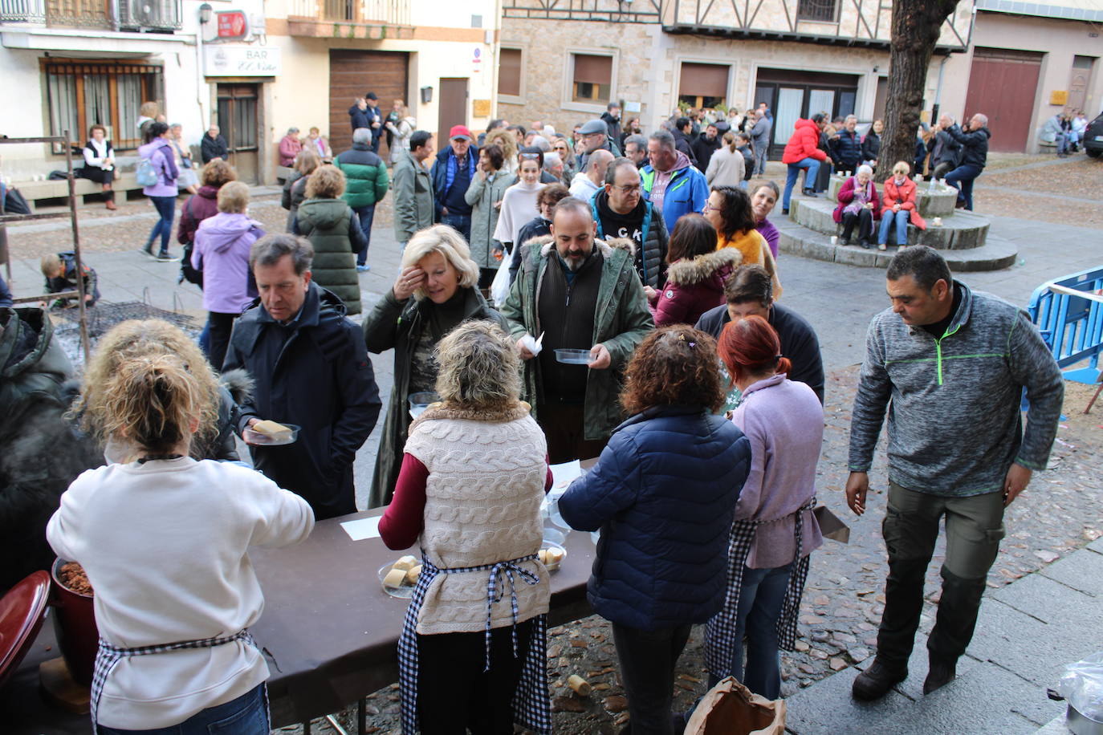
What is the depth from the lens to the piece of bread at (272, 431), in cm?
340.0
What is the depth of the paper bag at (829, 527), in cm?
400.0
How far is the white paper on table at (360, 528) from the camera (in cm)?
349.2
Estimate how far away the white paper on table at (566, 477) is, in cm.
388.5
